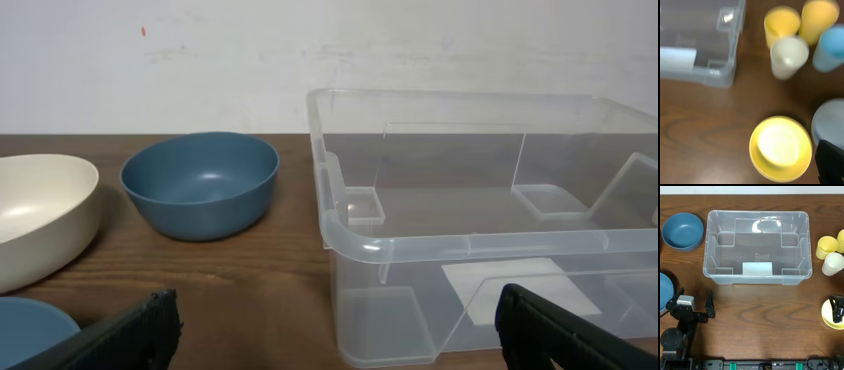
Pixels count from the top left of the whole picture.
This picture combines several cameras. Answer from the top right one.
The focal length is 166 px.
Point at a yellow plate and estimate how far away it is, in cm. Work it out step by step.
Pixel: (781, 148)
Edge pixels: (749, 149), (811, 149)
Size in pixels = 811 - 749 = 62 px
Actual size ≈ 12.4 cm
Depth = focal length · actual size / size in pixels = 166 · 12.4 / 62 = 33.2 cm
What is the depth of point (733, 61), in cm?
29.3
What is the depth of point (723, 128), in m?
0.390
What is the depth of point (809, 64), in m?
0.409
